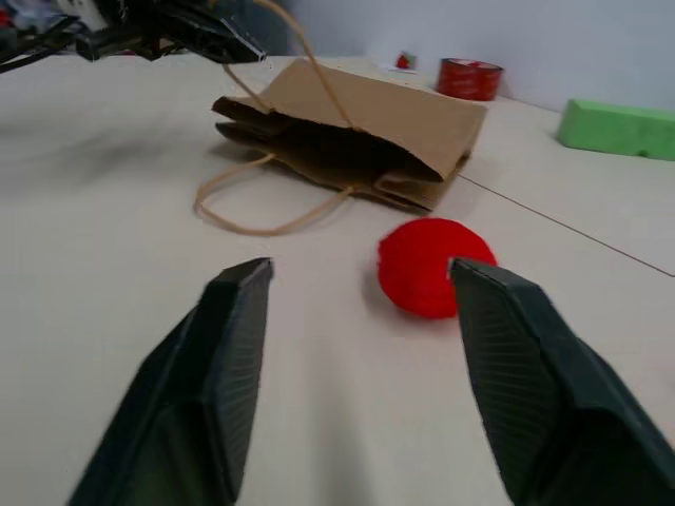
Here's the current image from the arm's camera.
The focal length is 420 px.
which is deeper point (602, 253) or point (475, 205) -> point (475, 205)
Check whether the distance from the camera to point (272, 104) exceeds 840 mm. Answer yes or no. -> no
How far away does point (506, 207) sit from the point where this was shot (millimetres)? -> about 322 mm
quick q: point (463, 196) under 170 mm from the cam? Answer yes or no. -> no
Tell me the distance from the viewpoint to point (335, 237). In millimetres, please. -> about 267 mm
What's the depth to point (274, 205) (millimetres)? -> about 297 mm
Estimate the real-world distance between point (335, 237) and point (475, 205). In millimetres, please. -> about 124 mm
